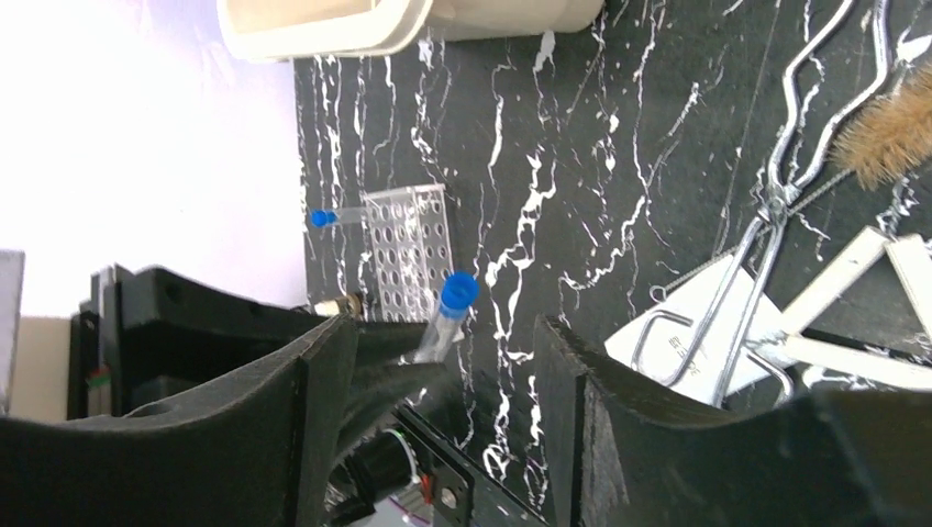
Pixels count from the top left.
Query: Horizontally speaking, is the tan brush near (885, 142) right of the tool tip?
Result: Yes
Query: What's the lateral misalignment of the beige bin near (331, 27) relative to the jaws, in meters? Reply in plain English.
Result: Around 0.05 meters left.
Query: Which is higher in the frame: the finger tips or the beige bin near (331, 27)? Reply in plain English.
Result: The beige bin near (331, 27) is higher in the frame.
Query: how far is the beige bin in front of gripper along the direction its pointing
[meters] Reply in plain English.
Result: 0.12 meters ahead.
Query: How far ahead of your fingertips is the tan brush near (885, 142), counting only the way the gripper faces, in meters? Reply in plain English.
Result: About 0.06 meters.
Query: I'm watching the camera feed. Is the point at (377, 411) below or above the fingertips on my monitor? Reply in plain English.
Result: The point at (377, 411) appears below the fingertips in the picture.
